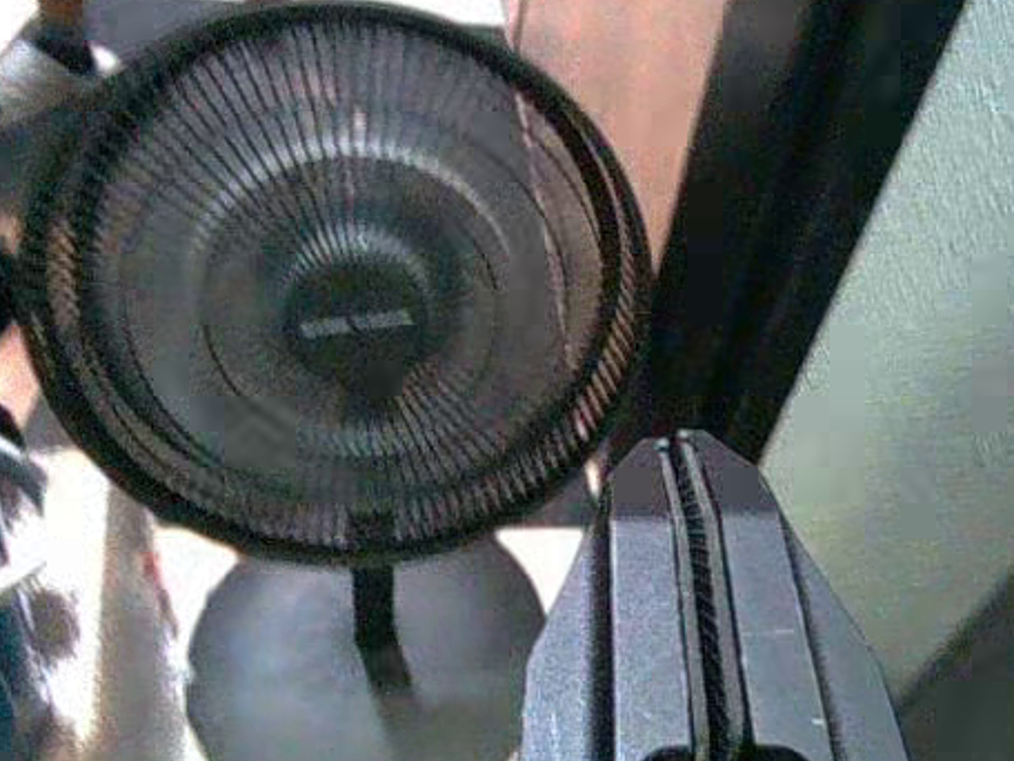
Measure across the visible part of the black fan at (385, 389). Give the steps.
Real span ≈ 30.9 cm
Endpoints: (139, 499), (647, 273)
Span in the image = √((647 − 139)² + (499 − 273)²) = 556 px
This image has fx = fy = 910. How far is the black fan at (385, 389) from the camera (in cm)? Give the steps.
Distance from the camera = focal length × real span / span in the image = 910 × 30.9 / 556 = 50.6 cm
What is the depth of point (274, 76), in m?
0.44
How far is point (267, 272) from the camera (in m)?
0.49
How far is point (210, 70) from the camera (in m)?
0.44
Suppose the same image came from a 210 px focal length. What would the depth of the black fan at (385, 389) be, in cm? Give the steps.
Distance from the camera = focal length × real span / span in the image = 210 × 30.9 / 556 = 11.7 cm
